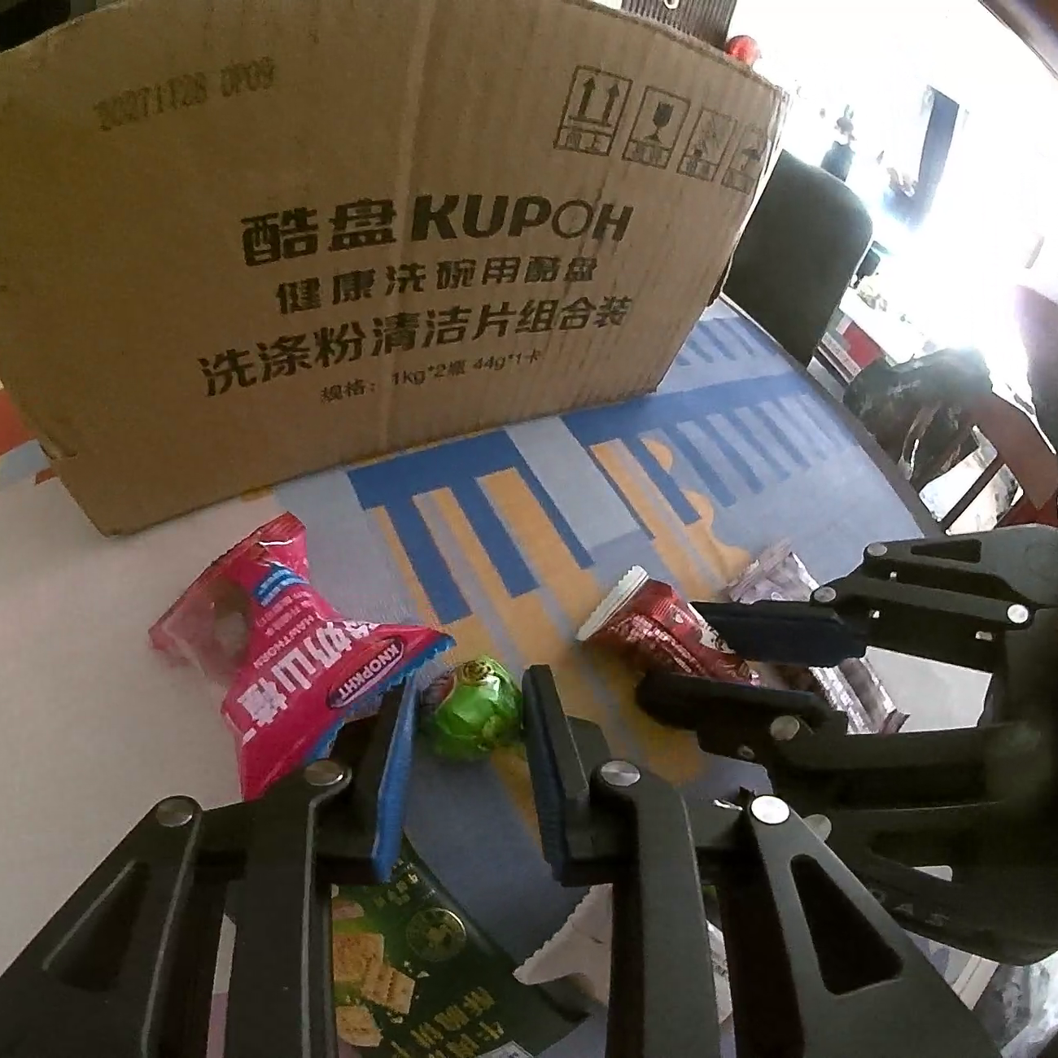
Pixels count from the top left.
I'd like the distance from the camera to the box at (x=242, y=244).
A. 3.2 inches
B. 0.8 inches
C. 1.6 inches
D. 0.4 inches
A.

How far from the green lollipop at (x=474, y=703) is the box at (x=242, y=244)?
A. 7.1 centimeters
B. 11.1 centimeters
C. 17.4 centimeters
B.

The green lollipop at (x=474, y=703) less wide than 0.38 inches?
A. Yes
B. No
B.

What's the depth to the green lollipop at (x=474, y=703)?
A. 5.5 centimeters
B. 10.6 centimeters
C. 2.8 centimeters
B.

